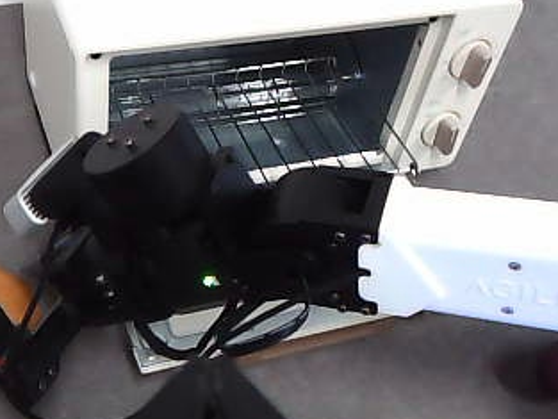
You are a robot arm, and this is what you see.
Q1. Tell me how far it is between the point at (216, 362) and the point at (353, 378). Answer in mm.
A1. ~509 mm

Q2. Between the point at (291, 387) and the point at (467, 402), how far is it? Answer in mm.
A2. Looks like 134 mm.

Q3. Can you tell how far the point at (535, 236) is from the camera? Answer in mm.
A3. About 386 mm.

